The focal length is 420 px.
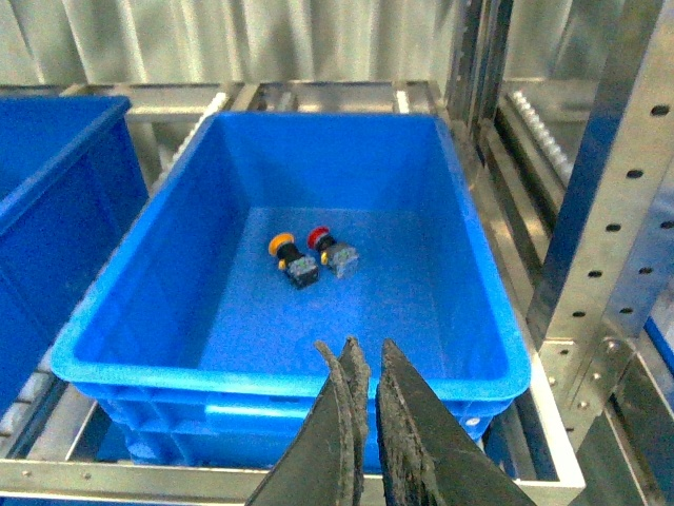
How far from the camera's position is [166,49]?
121.3 cm

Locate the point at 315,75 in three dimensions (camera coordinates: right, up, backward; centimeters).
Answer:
(-6.5, 53.6, -122.6)

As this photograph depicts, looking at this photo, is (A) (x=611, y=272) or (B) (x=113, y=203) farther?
(B) (x=113, y=203)

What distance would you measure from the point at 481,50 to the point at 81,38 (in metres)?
1.130

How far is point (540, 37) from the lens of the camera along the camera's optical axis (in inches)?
42.29

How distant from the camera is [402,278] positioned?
22.83 inches

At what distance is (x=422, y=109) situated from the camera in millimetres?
1066

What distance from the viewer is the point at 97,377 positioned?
0.906 ft

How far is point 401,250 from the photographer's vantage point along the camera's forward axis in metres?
0.624

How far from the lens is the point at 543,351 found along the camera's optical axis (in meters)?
0.444

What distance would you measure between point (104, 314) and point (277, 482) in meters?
0.318

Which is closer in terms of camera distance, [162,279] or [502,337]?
[502,337]

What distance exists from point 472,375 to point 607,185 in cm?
18.9

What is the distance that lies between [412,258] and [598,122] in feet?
1.031

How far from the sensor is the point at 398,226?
0.667 metres

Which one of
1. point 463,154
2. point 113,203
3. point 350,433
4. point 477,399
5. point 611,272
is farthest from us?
point 463,154

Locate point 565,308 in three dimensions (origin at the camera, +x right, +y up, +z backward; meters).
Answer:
(0.223, -0.049, -0.409)

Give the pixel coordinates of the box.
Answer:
(285, 377)
